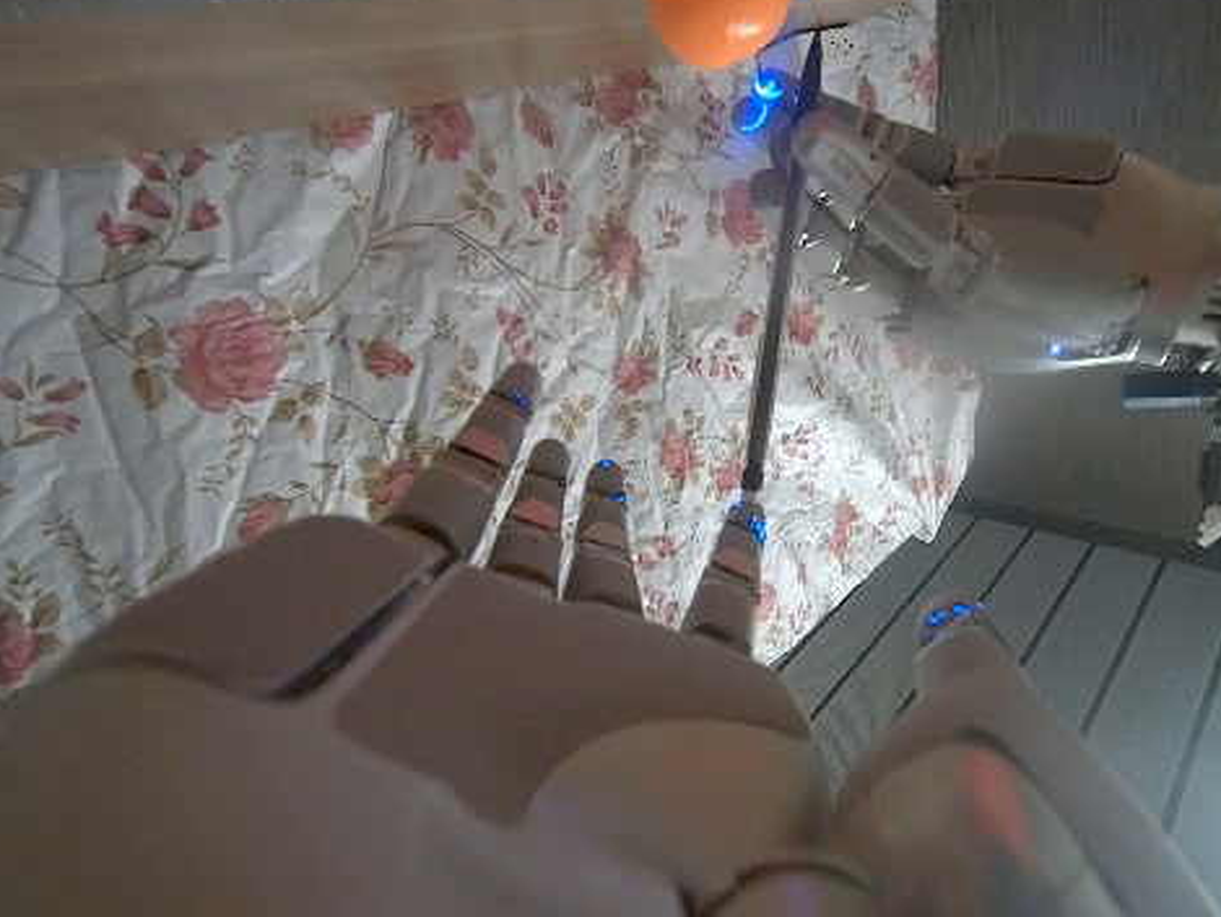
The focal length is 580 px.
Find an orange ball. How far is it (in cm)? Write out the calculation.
Pixel: (718, 19)
Endpoints: (655, 25), (780, 25)
Apparent span = 780 - 655 = 125 px
Physical span: about 6.5 cm
Distance from the camera = focal length * physical span / apparent span = 580 * 6.5 / 125 = 30.2 cm
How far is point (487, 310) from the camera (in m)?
0.593
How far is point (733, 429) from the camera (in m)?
0.802
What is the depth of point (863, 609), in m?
2.155
